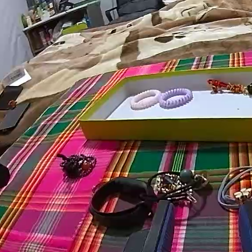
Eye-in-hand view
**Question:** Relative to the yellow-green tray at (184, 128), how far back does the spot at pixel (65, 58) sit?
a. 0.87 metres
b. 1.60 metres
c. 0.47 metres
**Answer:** a

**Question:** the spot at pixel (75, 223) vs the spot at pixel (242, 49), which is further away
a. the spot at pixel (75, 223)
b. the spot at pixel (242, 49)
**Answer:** b

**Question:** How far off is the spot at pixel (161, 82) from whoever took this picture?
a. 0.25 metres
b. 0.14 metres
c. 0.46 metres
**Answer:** c

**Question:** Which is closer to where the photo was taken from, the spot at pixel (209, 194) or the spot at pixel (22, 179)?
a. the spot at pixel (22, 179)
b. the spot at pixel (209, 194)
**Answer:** b

